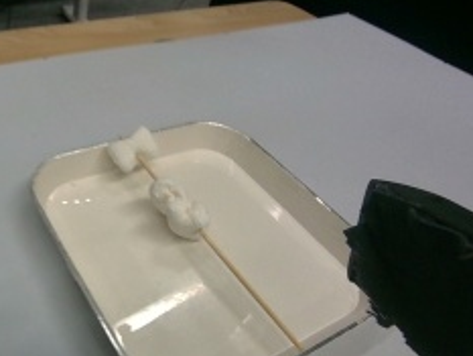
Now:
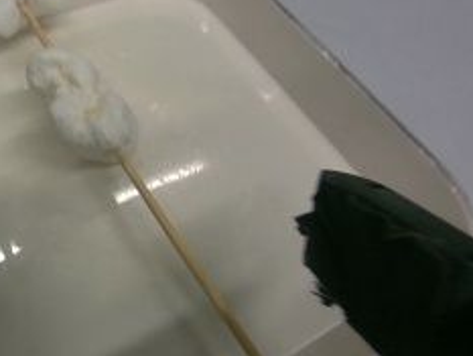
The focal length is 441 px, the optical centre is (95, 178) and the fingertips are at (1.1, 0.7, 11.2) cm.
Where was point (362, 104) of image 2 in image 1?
[327, 213]
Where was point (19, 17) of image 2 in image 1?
[135, 161]
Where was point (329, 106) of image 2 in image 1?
[310, 216]
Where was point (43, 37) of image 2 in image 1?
[152, 172]
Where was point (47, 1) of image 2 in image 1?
[151, 153]
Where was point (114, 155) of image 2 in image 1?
[199, 233]
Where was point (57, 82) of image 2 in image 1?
[169, 195]
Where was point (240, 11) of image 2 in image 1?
[253, 163]
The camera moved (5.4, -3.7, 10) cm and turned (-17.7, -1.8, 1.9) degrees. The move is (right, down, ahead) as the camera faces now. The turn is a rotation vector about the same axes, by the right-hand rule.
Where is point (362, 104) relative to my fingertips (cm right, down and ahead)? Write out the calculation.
Same point in image 1: (327, 213)
Lens distortion: small
With the camera's turn undone = (327, 213) rotated by (17.7, 1.8, -1.9) degrees = (350, 66)
Disparity in y = 66 - 104 = -38 px
Pixels from centre = 66 - 178 = -112 px
Depth = (focal length * move down - pixels from centre * move ahead) / disparity = (441 * (-3.7) - (-112) * 10) / (-38) = (-1631.7 - (-1120)) / (-38) = -511.7 / (-38) = 13.5 cm
Right of the camera = (x - centre x) * depth / focal length = (362 - 95) * 13.5 / 441 = 8.2 cm
Down from the camera = (y - centre y) * depth / focal length = (104 - 178) * 13.5 / 441 = -2.3 cm
Offset = (right, down, depth) - fingertips = (8.2, -2.3, 13.5) - (1.1, 0.7, 11.2) = (7.1, -3.0, 2.3) cm
Would closing now pinch that exact spot? no
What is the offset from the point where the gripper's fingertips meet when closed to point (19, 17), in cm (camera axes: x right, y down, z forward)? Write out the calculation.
Same point in image 1: (135, 161)
Lens distortion: small
With the camera's turn undone = (135, 161) rotated by (17.7, 1.8, -1.9) degrees = (149, 16)
Disparity in x = 149 - 19 = 130 px
Pixels from centre = 149 - 95 = 54 px
Depth = (focal length * move right - pixels from centre * move ahead) / disparity = (441 * 5.4 - 54 * 10) / 130 = (2381.4 - 540) / 130 = 1841.4 / 130 = 14.2 cm
Right of the camera = (x - centre x) * depth / focal length = (19 - 95) * 14.2 / 441 = -2.4 cm
Down from the camera = (y - centre y) * depth / focal length = (17 - 178) * 14.2 / 441 = -5.2 cm
Offset = (right, down, depth) - fingertips = (-2.4, -5.2, 14.2) - (1.1, 0.7, 11.2) = (-3.5, -5.9, 3.0) cm
Would closing now pinch that exact spot? no
